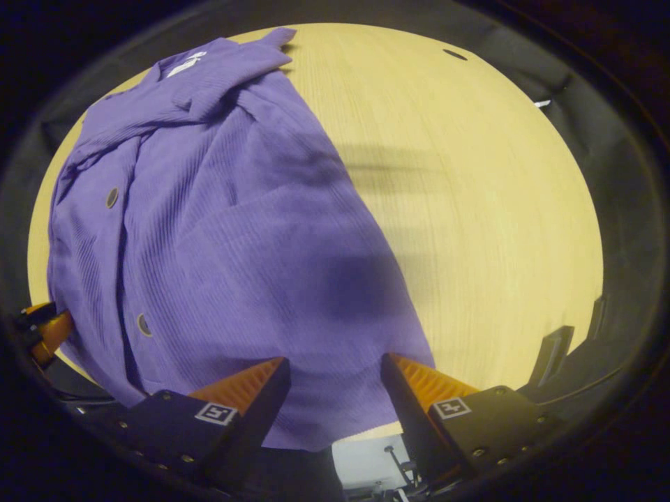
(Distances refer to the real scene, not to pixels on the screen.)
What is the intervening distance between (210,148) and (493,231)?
0.22m

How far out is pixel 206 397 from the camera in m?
0.07

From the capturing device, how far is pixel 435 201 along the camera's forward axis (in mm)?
144

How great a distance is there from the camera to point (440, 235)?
14.0 cm

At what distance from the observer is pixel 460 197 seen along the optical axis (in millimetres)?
146

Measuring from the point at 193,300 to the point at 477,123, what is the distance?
308mm

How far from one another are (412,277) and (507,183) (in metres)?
0.14

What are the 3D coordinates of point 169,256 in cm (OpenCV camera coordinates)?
(-10.7, 0.3, 11.7)

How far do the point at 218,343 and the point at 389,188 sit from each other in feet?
0.52

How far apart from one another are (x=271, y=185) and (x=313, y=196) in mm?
27

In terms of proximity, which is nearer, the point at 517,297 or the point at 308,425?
the point at 308,425

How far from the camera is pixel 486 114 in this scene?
0.17 meters

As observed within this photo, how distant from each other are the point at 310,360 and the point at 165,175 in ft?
0.58

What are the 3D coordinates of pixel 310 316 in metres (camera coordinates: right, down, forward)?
(-0.014, 0.042, 0.119)

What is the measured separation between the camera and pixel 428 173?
14.8 cm

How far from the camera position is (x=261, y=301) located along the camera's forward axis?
0.386 feet

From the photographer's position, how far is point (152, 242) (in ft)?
0.37

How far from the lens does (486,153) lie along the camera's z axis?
6.17 inches

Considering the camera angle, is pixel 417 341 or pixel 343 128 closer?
pixel 417 341

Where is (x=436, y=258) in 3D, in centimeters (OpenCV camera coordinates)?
(6.7, 0.5, 13.7)
